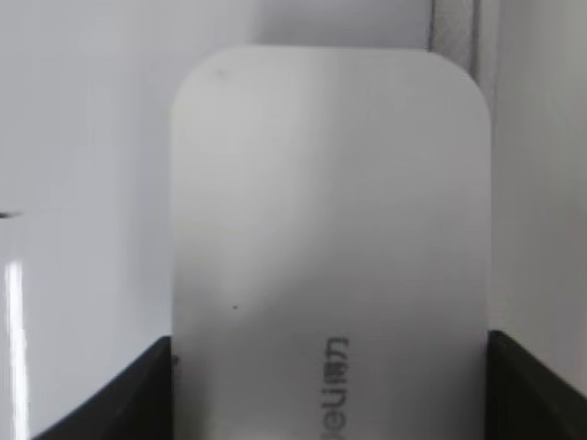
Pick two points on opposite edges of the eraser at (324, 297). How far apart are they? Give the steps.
Physical size: about 6.1 cm
Edge pixels: (173, 297), (485, 297)
Size in the image = 485 - 173 = 312 px
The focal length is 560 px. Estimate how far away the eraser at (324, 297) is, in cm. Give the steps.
Distance = focal length * physical size / size in the image = 560 * 6.1 / 312 = 10.9 cm
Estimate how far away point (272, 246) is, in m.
0.108
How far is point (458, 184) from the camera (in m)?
0.111
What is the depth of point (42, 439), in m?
0.080
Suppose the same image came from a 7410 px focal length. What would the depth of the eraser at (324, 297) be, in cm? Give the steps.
Distance = focal length * physical size / size in the image = 7410 * 6.1 / 312 = 144.9 cm
